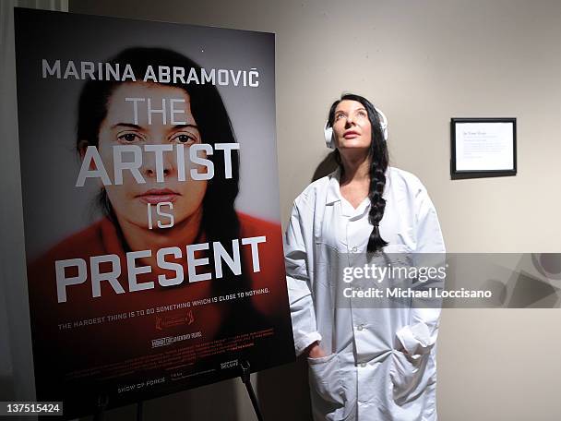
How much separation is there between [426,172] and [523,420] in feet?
3.87

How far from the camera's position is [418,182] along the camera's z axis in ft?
6.37

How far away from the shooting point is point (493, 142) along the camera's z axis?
7.12 feet

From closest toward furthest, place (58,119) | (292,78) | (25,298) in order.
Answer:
(58,119) < (25,298) < (292,78)

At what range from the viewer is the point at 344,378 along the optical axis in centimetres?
185

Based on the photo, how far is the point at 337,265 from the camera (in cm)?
188

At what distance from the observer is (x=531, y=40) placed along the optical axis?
218 centimetres

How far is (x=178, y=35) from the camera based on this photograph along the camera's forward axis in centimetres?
148

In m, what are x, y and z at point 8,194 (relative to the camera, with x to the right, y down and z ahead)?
(-0.81, -0.05, 1.54)

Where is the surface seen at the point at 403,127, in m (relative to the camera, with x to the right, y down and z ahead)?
(0.51, -0.35, 2.15)

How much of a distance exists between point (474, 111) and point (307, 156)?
734mm

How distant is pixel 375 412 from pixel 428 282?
50 cm

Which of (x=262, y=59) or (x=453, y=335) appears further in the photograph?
(x=453, y=335)

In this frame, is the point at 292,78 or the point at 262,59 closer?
the point at 262,59

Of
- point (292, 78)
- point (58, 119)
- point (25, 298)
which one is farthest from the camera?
point (292, 78)

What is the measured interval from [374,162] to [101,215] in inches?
39.5

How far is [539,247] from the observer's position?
223 cm

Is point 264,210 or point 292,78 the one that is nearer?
point 264,210

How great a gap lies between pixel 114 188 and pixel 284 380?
1.19 meters

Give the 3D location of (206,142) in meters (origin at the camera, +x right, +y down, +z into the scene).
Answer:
(-0.22, -0.20, 1.52)

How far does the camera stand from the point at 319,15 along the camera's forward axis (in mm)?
2082

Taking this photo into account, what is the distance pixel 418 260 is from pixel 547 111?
94cm

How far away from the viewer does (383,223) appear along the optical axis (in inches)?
73.0
